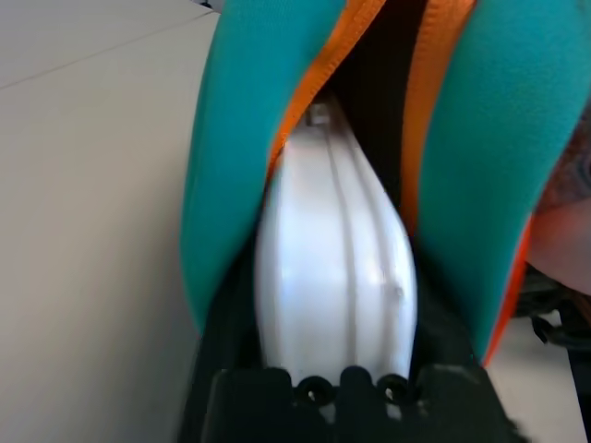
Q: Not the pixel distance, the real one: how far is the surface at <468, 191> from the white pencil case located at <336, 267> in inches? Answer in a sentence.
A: The distance is about 1.4 in.
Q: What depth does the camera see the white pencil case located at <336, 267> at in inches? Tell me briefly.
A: 3.1 in.
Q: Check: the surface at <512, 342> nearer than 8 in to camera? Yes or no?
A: No
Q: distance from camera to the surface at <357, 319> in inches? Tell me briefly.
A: Roughly 3.0 in.
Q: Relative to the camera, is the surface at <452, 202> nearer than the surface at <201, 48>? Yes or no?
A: Yes
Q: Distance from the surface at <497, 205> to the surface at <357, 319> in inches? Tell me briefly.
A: Close to 1.6 in.
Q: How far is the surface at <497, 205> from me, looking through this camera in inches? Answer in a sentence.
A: It's about 3.2 in away.
